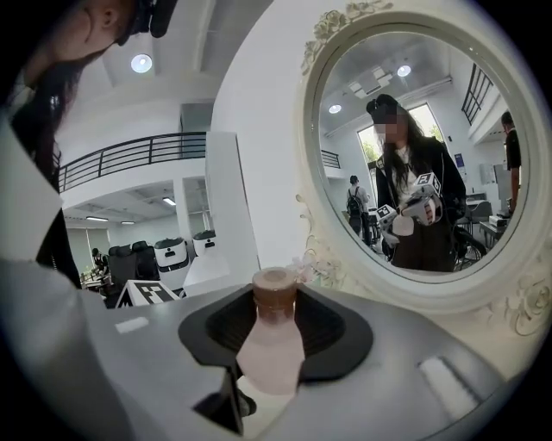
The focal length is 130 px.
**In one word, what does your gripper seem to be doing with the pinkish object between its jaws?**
Holding

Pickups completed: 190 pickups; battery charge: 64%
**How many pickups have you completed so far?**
I have completed 190 pickups.

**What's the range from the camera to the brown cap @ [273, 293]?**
0.089 m

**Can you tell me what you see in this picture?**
A gripper with black jaws holds a pinkish bottle-like object with a brownish top in front of an ornate white mirror, which reflects a long-haired person in dark clothes holding devices with black-and-white markers, in a bright white room with railings and chairs.

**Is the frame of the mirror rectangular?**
No, the mirror has a rounded, oval frame.

